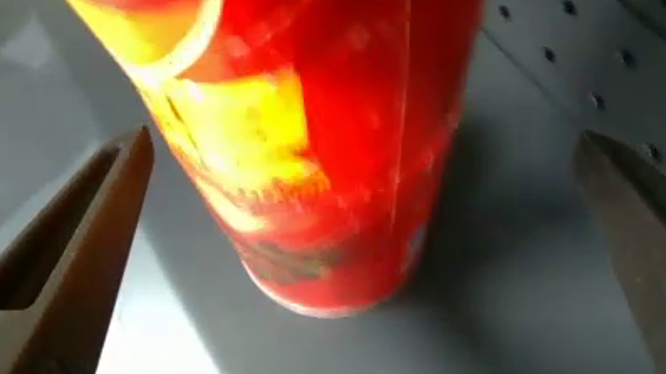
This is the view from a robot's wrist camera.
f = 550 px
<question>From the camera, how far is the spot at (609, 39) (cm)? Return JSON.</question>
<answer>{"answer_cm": 17.4}</answer>
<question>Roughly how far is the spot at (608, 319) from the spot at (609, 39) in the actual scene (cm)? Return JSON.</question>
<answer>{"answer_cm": 9.1}</answer>
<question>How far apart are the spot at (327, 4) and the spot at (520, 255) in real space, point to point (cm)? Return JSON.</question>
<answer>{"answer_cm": 15.7}</answer>
